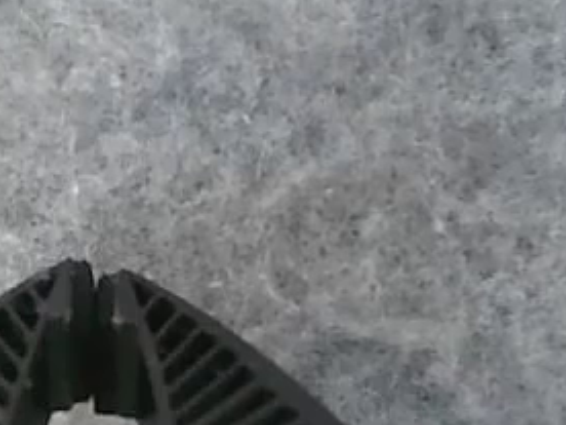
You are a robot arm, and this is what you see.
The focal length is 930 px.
In this picture, how far from the camera is the spot at pixel (364, 116) (centimetres)?

15.6

In this picture, how far from the camera is the spot at pixel (160, 130) (centimetres)?

15.4

In this picture, how far from the camera is the spot at pixel (478, 249) (centimetres)?

15.8

In this picture, how far from the camera is the spot at pixel (140, 331) (centimetres)?

11.9

In this picture, how far from the camera is the spot at pixel (238, 356) (centimetres)?

11.4

